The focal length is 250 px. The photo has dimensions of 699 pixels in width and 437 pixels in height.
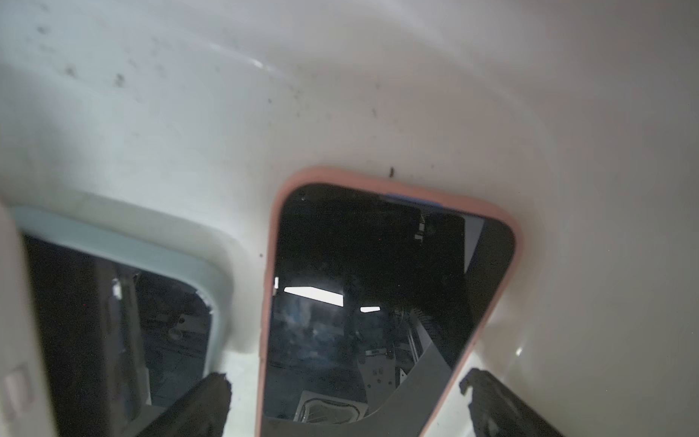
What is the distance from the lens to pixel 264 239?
0.09 m

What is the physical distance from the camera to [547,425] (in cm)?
6.4

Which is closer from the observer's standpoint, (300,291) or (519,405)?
(519,405)

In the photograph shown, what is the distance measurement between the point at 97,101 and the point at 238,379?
110 millimetres

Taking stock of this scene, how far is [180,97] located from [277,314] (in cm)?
7.4

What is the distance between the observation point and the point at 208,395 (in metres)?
0.08

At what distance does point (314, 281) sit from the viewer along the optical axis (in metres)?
0.09

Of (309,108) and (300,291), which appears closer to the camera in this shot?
(309,108)

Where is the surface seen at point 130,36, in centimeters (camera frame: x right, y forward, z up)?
(-5.2, 6.1, 4.0)

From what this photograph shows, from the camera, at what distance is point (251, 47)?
0.06 meters

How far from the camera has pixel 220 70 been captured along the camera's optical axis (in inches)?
2.52

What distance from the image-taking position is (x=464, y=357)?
4.35 inches

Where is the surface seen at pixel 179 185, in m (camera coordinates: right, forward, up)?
(-0.052, 0.077, 0.009)

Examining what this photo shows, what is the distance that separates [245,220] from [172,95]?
38mm

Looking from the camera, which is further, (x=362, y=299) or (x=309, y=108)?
(x=362, y=299)

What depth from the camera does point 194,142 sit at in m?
0.07

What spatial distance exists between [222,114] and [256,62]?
16 mm

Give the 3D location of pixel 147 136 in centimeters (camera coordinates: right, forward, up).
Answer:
(-5.5, 7.0, 2.1)

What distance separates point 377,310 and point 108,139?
0.10 metres

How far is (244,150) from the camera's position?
0.242 ft
